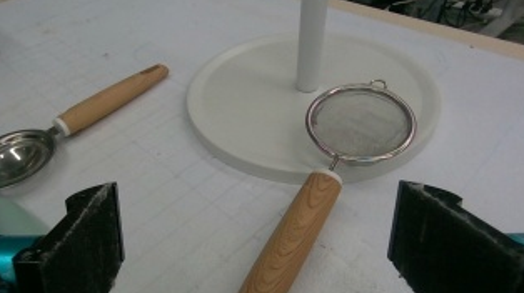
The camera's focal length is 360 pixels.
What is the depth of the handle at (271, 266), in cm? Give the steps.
Physical size ~ 2.0 cm
Edges: (258, 259), (293, 279)
Size in pixels = sqrt((293 - 258)**2 + (279 - 259)**2) = 40 px
Distance from the camera = focal length * physical size / size in pixels = 360 * 2.0 / 40 = 18.0 cm
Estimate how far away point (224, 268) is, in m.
0.212
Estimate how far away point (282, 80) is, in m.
0.320
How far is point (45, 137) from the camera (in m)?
0.293
